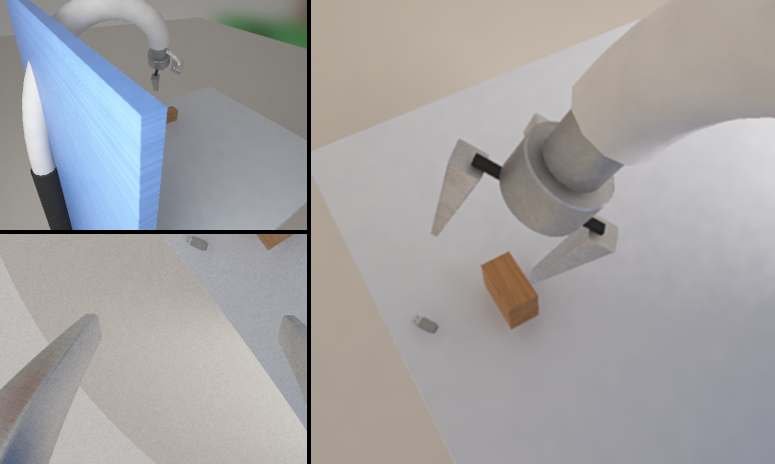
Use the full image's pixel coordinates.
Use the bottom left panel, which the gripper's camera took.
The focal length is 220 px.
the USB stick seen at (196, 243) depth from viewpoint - 0.28 m
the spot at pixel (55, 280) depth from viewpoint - 2.32 m
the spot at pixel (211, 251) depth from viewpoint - 0.29 m
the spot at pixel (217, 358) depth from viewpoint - 1.37 m
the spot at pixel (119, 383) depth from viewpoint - 2.70 m
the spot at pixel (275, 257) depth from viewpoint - 0.23 m
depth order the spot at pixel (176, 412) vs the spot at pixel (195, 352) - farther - The spot at pixel (176, 412)
